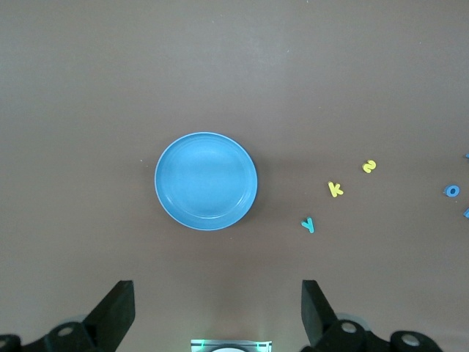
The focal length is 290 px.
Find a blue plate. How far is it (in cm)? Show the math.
Location: (206, 176)
Endpoints: (154, 181), (256, 181)
Size in pixels = 256 - 154 = 102 px
True size ≈ 19.7 cm
Depth = focal length · true size / size in pixels = 290 · 19.7 / 102 = 56.0 cm
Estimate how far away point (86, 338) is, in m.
0.100
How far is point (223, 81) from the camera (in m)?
0.524
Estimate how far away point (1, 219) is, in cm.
59.9
